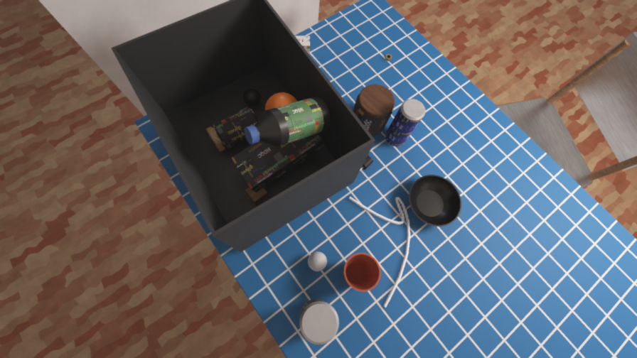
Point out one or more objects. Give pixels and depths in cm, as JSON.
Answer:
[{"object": "bowl", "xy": [435, 200], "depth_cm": 71.3}, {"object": "can", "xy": [404, 122], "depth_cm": 65.3}, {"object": "bottle", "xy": [290, 122], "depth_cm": 52.0}, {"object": "jar", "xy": [232, 128], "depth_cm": 67.7}]

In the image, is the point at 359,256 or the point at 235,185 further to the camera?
the point at 235,185

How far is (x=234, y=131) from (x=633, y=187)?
2334 millimetres

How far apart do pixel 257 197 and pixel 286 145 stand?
12.9cm

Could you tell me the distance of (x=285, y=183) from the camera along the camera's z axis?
707 mm

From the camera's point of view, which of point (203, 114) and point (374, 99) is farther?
point (203, 114)

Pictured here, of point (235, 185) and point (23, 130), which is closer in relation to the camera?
point (235, 185)

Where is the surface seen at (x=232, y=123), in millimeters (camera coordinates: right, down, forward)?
(-193, -123, 679)

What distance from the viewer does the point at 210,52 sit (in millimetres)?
671

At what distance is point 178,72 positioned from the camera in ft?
2.19

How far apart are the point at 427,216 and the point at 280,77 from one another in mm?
496

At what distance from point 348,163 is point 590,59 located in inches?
100.36

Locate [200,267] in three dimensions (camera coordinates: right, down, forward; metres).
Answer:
(-0.585, 0.438, 1.501)

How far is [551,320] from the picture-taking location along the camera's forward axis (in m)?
0.64

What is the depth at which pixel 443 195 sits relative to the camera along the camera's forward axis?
2.346ft

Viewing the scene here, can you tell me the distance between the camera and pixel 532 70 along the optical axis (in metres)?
2.04

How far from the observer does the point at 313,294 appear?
63.2 cm

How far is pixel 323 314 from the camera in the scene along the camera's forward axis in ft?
1.67
